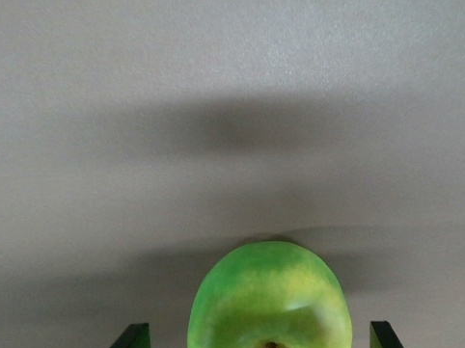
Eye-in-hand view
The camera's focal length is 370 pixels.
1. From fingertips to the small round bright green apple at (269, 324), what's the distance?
Something like 5 millimeters.
